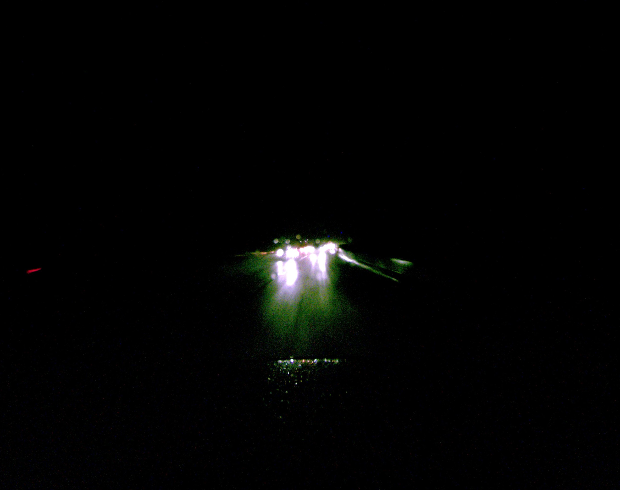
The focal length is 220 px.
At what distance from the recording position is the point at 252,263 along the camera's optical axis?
22.5 meters

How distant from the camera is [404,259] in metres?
9.50

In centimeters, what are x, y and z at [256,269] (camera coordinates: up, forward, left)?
(-163, 1620, 410)

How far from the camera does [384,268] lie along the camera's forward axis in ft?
34.8

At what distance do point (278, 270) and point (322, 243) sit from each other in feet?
103

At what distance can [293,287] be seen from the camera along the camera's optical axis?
28.5ft

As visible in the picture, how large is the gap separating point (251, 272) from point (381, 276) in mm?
8242

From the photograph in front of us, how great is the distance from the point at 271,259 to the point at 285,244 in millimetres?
22186

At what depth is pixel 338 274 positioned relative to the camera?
1150cm

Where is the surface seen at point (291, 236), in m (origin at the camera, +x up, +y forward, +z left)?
(0.28, 5.54, 0.50)

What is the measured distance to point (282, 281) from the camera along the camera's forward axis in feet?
33.3

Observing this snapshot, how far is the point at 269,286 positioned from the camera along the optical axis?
30.1 feet

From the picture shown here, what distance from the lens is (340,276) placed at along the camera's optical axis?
1112 cm

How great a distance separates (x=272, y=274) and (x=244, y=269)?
194 inches

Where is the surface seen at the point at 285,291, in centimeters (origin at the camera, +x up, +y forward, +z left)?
(-160, 793, 95)

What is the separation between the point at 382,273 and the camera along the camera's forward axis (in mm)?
10500

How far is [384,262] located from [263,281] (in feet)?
19.5
